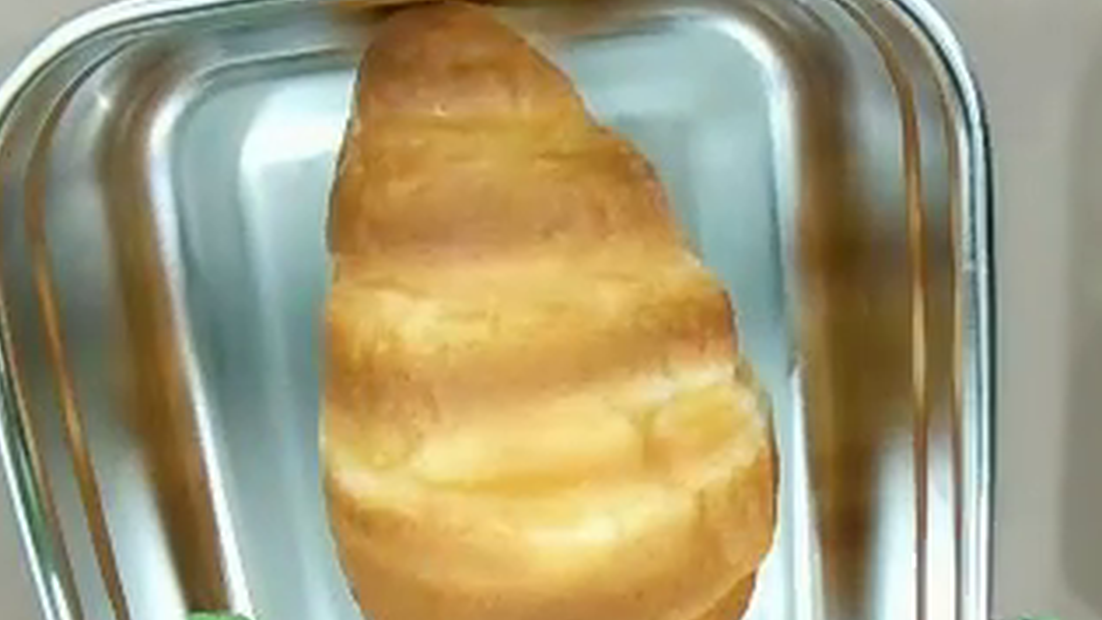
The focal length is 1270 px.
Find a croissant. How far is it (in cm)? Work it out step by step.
Pixel: (547, 471)
Edge pixels: (323, 439), (771, 439)
Apparent size = 771 − 323 = 448 px
Physical size ≈ 6.4 cm
Distance from the camera = focal length × physical size / apparent size = 1270 × 6.4 / 448 = 18.1 cm
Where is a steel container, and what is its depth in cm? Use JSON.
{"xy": [949, 331], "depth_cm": 16.7}
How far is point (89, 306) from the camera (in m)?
0.170
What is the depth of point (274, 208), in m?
0.196
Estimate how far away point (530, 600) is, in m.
0.167
